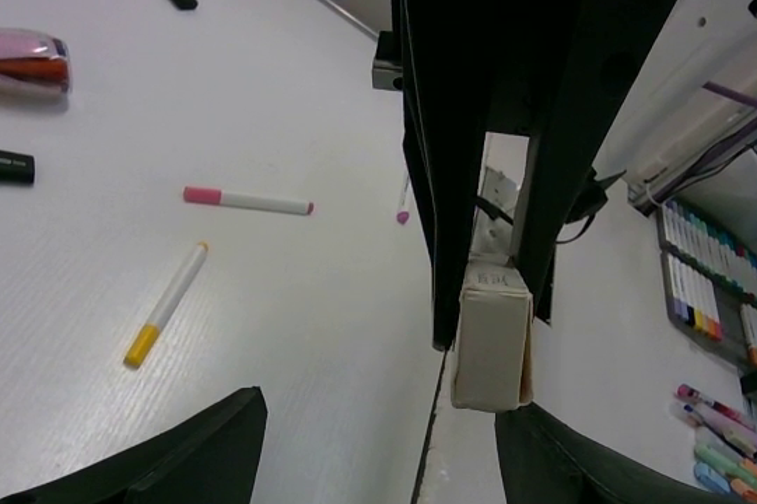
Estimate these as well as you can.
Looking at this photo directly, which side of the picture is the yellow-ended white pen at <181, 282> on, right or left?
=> left
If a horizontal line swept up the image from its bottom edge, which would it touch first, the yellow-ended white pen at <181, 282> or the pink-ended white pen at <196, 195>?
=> the yellow-ended white pen
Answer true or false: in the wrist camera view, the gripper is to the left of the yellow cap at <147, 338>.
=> false
